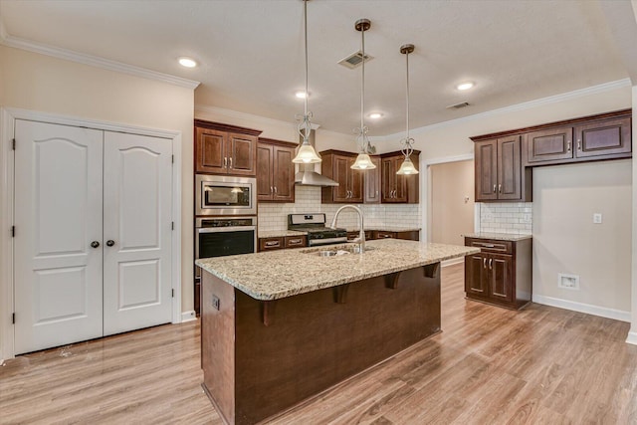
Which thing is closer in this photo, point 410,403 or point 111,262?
point 410,403

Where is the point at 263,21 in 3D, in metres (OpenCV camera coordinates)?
(-0.43, -1.47, 2.35)

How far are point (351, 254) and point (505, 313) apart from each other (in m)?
2.47

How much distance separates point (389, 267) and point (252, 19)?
6.87 feet

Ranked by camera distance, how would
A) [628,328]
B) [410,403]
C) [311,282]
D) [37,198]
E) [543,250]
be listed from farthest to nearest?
[543,250] → [628,328] → [37,198] → [410,403] → [311,282]

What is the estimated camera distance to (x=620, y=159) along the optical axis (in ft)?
11.1

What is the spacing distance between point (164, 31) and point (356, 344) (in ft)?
9.64

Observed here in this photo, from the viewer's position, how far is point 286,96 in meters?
3.92

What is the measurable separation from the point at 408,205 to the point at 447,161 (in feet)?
3.53

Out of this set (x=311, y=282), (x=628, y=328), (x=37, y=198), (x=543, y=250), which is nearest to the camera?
(x=311, y=282)

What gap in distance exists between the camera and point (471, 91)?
147 inches

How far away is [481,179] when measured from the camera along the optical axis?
14.3 ft

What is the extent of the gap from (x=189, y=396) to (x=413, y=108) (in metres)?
4.25

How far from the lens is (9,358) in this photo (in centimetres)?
259

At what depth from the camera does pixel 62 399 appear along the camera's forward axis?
2070mm

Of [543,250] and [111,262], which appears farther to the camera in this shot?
[543,250]

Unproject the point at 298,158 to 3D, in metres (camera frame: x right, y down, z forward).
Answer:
(-0.16, -0.43, 2.45)

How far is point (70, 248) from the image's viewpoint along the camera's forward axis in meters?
2.85

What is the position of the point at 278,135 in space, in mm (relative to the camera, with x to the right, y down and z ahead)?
(-672, -1278, 5090)

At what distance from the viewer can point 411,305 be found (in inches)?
110

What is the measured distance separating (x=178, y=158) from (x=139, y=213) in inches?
28.1

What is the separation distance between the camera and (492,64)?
119 inches

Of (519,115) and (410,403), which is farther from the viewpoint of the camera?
(519,115)
